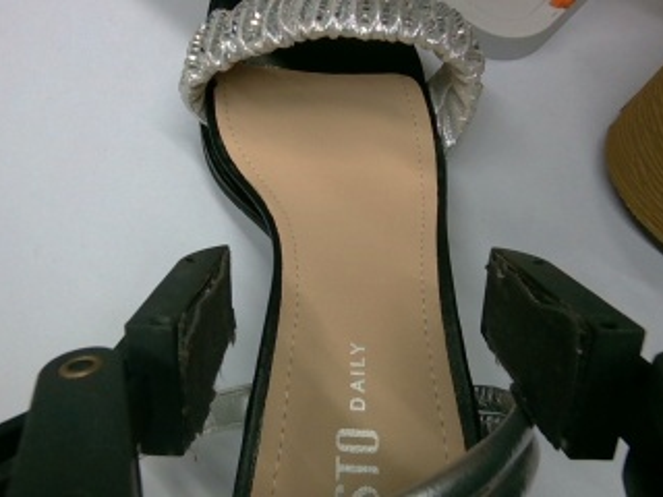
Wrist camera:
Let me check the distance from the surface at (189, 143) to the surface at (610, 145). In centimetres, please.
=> approx. 15.6 centimetres
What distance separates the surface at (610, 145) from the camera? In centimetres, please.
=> approx. 16.5 centimetres
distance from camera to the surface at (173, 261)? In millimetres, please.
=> approx. 156 millimetres
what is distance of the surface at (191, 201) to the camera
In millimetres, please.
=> approx. 164 millimetres
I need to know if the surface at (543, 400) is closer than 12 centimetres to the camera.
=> yep
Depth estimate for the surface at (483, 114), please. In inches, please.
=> approx. 7.0 inches
